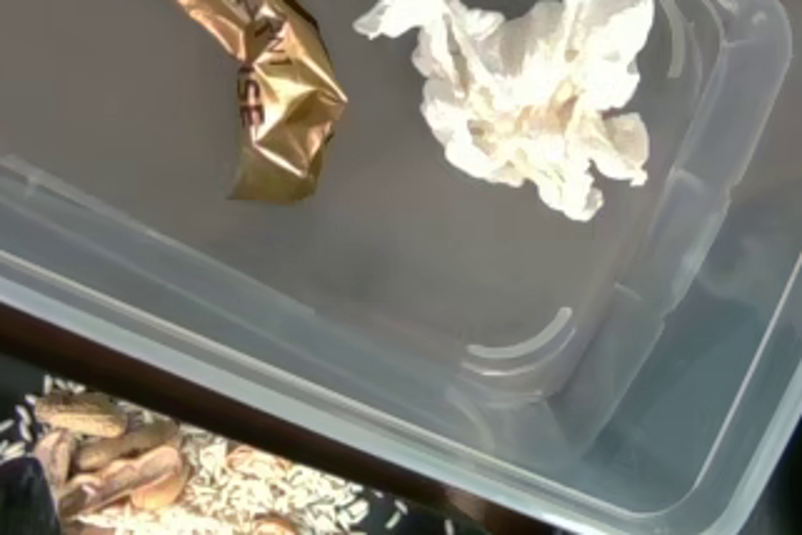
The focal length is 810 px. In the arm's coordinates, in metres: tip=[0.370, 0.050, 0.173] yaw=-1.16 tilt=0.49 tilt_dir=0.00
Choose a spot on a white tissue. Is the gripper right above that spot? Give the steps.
White tissue: at (535, 73)
Going straight down, the gripper lands at: (338, 307)
Gap right in the image ≈ 0.054 m
Gap up in the image ≈ 0.074 m
Image right, in the arm's axes = (cos(yaw), sin(yaw)) = (cos(-1.16), sin(-1.16)) = (0.399, -0.917)
Image up, in the arm's axes = (-sin(yaw), cos(yaw)) = (0.917, 0.399)
Move = gap right × image right + gap up × image up = 0.054 × (0.399, -0.917) + 0.074 × (0.917, 0.399) = (0.089, -0.020) m
New position = tip + move = (0.370, 0.050) + (0.089, -0.020) = (0.459, 0.030) m
Distance to move = √(0.089² + (-0.020)²) = 0.091 m
Lined up (within 0.02 m)? 0.091 ≥ 0.02, so no
